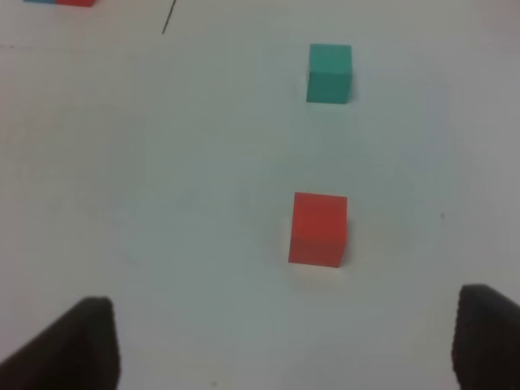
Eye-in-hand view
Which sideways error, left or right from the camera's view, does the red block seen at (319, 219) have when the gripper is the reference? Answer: right
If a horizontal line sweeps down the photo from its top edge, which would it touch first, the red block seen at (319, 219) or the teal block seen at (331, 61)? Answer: the teal block
